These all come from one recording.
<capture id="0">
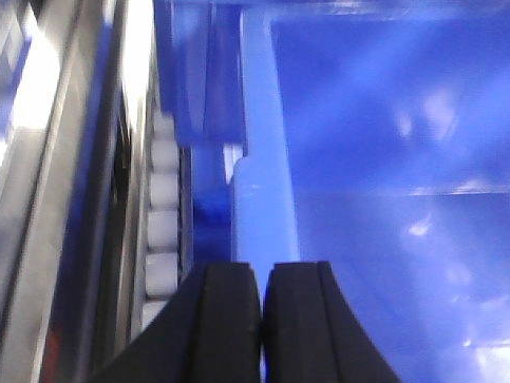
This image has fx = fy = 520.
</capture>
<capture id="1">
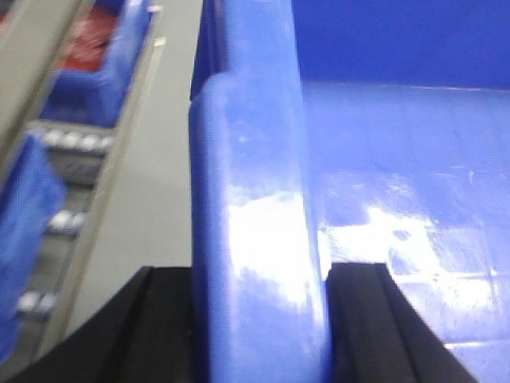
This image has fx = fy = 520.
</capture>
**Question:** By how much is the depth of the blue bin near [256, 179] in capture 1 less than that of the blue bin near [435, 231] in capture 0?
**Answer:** 0.326 m.

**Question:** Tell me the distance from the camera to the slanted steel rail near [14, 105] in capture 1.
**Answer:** ~0.385 m.

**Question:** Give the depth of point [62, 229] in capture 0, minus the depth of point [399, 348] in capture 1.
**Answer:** 0.291 m.

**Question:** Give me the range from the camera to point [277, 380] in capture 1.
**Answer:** ~0.078 m.

